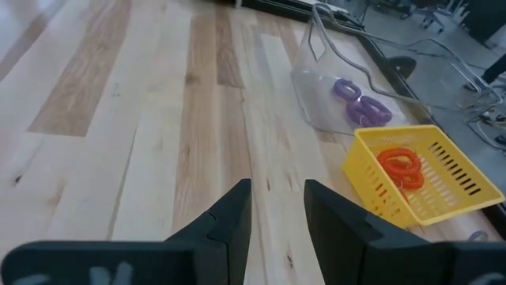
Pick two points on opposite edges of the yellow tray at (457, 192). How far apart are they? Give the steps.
Real span: about 15.8 cm
Edge pixels: (348, 179), (483, 173)
Span in pixels = sqrt((483 - 348)^2 + (179 - 173)^2) = 135 px
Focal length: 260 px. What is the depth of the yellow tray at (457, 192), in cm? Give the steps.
Depth = focal length * real span / span in pixels = 260 * 15.8 / 135 = 30.4 cm
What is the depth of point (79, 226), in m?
0.194
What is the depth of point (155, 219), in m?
0.214
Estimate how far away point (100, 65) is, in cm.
31.3
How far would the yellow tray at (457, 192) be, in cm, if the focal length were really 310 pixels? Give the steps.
Depth = focal length * real span / span in pixels = 310 * 15.8 / 135 = 36.3 cm
